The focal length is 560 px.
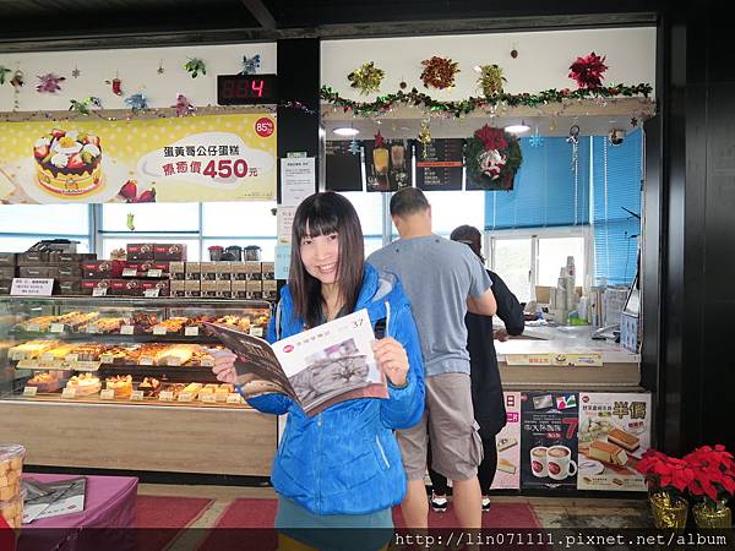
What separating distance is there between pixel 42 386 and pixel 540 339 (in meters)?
4.04

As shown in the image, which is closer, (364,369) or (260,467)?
(364,369)

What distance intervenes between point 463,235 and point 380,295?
5.78ft

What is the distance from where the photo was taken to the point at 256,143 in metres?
4.10

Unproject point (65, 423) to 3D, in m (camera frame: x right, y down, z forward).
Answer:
(-2.13, 1.04, 3.97)

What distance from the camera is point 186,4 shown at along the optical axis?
3.92m

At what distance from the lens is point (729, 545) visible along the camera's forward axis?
3174 mm

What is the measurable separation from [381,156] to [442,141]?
0.51m

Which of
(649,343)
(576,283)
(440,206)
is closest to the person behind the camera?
(649,343)

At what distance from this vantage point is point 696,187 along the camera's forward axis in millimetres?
3453

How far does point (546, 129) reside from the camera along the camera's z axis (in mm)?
4180

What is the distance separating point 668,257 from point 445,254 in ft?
6.00

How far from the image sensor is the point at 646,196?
3873 millimetres

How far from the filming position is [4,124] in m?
4.30

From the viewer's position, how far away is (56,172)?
4.24 meters

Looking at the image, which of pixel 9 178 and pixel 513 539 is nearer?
pixel 513 539

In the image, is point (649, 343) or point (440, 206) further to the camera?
point (440, 206)

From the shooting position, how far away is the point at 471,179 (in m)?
4.43

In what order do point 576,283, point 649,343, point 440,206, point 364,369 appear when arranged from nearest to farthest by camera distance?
point 364,369, point 649,343, point 576,283, point 440,206

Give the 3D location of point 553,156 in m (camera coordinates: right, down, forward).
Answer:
(2.45, -1.58, 7.42)

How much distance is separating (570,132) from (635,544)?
2780mm

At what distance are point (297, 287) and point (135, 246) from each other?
2.93m

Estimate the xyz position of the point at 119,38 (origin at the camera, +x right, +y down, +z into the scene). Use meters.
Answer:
(-1.80, -1.72, 4.09)
